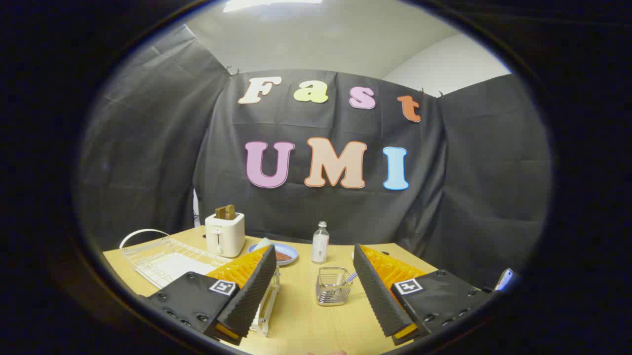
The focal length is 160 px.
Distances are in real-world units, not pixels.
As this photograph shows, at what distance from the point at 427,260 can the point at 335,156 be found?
1114 mm

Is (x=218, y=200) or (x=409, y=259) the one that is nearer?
(x=409, y=259)

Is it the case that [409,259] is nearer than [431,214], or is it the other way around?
[409,259]

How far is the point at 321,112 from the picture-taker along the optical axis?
0.97m

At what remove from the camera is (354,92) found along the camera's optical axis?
100.2 centimetres

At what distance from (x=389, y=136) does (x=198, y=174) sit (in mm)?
1353

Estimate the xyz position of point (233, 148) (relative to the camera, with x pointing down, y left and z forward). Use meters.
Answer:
(-0.258, 0.539, 0.904)

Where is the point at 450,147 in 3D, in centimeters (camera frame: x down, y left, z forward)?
(-31.9, -100.4, 89.6)

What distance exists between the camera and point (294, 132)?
0.95 m

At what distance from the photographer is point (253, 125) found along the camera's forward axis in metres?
0.93

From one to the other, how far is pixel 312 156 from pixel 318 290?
80.7 centimetres

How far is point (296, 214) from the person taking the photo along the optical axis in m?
0.95

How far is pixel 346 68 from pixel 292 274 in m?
2.69

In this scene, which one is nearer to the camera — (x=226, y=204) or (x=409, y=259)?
(x=409, y=259)

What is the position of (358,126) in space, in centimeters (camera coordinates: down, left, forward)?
(-43.9, -26.8, 98.7)

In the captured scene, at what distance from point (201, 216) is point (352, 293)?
40.99 inches

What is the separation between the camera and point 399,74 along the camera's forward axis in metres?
1.64

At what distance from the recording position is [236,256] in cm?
50.5

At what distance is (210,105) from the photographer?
875mm

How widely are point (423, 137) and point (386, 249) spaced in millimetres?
957

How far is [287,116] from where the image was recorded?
94.9 cm
